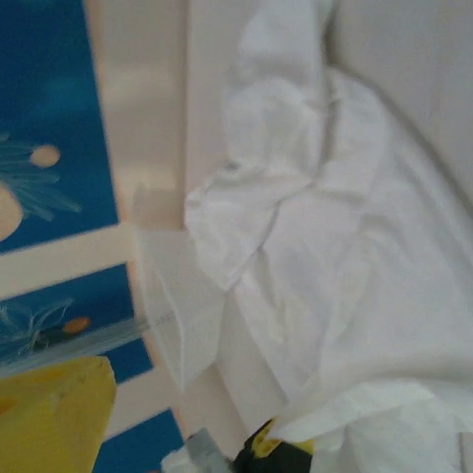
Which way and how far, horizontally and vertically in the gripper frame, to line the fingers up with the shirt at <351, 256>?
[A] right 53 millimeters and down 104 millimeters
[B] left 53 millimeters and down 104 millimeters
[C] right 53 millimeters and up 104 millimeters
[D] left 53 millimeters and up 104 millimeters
[A] right 53 millimeters and down 104 millimeters
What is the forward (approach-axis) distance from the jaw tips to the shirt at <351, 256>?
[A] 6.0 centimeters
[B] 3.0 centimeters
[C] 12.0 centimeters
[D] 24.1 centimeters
[D] 24.1 centimeters
